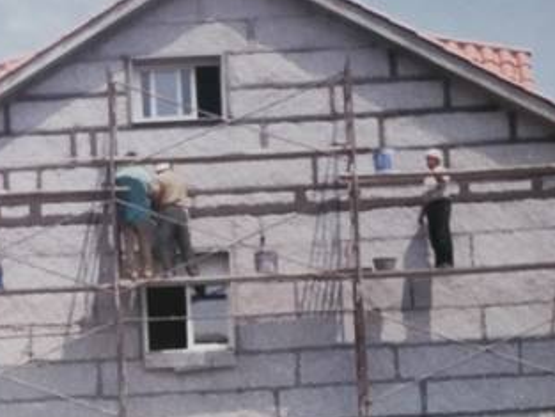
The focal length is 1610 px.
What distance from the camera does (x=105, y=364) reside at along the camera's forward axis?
17333 millimetres

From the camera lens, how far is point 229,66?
59.0ft

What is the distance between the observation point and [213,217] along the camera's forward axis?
17.7 metres

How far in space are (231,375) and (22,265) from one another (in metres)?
2.61

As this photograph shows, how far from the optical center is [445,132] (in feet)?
58.3

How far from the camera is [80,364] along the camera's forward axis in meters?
17.4

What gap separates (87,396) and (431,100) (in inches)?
195

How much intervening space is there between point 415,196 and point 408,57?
1550mm

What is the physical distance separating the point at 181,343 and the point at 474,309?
127 inches

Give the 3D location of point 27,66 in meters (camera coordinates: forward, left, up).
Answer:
(17.59, 2.70, 1.53)

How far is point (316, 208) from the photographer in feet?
57.9

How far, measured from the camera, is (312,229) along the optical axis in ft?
57.9

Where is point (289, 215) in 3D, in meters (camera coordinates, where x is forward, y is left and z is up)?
(17.67, -0.14, -0.08)

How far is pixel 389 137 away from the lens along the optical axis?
1777 centimetres

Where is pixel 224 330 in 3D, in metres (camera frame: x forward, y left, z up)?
(17.90, 0.59, -1.36)

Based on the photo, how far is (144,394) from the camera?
1726 centimetres

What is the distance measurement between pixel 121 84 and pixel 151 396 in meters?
3.48

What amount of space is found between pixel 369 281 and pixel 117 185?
291cm
